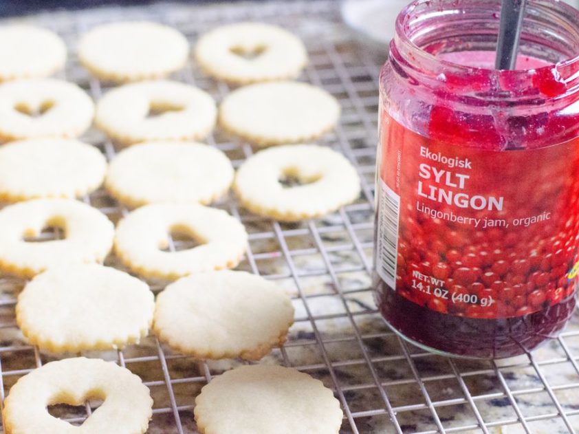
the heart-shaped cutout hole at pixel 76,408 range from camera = 0.479 meters
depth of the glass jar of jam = 0.454 meters
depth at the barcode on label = 0.490 meters
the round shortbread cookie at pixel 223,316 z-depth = 0.507 meters
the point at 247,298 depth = 0.517 meters
